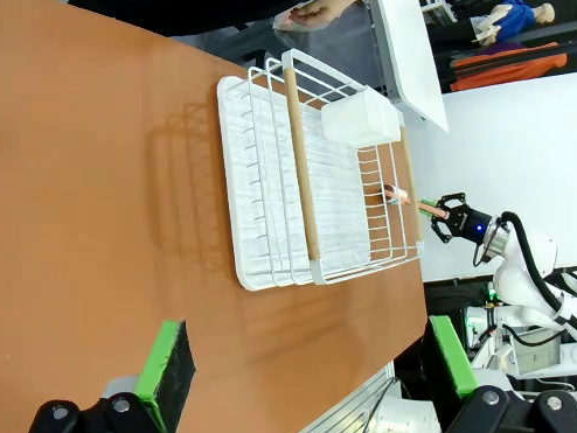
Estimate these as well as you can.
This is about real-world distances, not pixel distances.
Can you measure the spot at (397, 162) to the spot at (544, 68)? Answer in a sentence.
The spot at (397, 162) and the spot at (544, 68) are 1.78 metres apart.
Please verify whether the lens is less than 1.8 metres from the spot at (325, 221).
Yep
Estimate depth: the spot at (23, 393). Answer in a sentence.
The estimated depth of the spot at (23, 393) from the camera is 0.31 metres.
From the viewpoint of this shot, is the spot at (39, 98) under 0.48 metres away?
Yep
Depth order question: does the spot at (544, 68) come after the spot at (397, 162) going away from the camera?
Yep
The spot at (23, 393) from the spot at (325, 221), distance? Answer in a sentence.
The actual distance between the spot at (23, 393) and the spot at (325, 221) is close to 0.59 metres.
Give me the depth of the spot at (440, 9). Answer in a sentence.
The scene depth at the spot at (440, 9) is 2.55 metres.
